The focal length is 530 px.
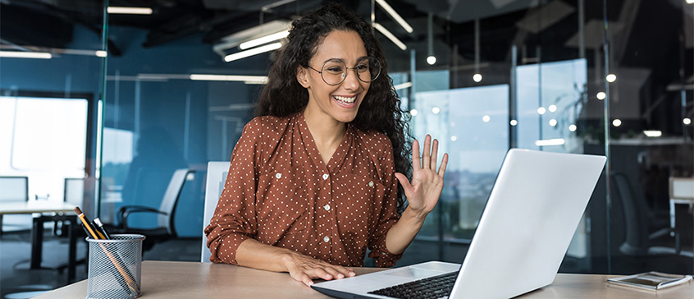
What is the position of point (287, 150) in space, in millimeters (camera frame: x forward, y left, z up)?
(1682, 187, -4)

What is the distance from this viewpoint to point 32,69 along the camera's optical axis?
3.96 m

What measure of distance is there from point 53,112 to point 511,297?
13.0 feet

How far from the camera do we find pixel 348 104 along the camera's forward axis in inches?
64.4

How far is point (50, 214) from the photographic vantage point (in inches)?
156

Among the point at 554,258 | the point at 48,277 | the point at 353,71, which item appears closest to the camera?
the point at 554,258

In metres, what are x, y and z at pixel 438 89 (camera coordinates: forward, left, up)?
(4.30, -0.74, 0.48)

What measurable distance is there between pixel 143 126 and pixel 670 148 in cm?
408

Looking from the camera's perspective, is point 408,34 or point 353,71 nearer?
point 353,71

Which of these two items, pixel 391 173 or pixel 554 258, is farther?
pixel 391 173

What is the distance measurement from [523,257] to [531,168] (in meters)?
0.21

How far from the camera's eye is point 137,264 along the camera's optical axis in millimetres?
938

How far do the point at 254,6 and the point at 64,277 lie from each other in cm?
255

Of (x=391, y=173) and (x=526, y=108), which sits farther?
(x=526, y=108)

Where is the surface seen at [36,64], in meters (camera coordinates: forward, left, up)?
(3.97, 2.30, 0.63)

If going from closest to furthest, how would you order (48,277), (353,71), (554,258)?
(554,258) < (353,71) < (48,277)

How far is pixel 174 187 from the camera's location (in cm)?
422

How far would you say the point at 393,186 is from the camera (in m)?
1.79

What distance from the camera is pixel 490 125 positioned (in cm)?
423

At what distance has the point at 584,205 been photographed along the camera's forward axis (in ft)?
3.34

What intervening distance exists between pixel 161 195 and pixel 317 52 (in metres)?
3.01

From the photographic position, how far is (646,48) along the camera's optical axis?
13.6 ft

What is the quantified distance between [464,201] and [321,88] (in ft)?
9.65
